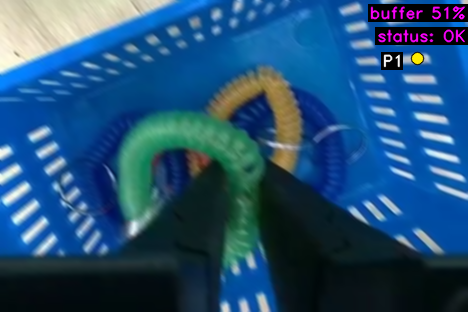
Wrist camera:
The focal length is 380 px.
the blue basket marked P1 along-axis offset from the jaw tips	1.0 inches.
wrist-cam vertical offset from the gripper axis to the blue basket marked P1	Up 1.2 inches.
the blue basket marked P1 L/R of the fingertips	Right.
